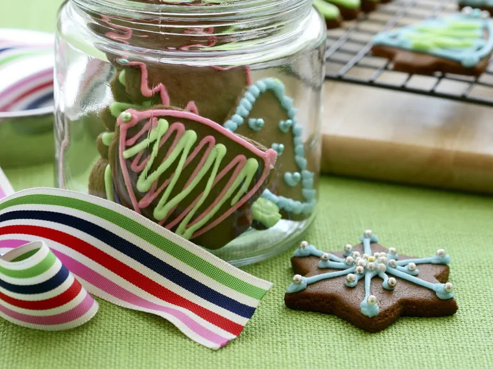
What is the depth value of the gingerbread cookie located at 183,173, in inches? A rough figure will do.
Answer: 17 inches
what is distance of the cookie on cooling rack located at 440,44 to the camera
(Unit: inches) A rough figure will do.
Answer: 23 inches
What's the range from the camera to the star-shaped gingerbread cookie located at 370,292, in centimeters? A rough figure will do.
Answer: 43 centimeters
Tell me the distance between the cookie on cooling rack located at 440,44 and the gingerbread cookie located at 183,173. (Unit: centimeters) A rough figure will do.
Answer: 20 centimeters
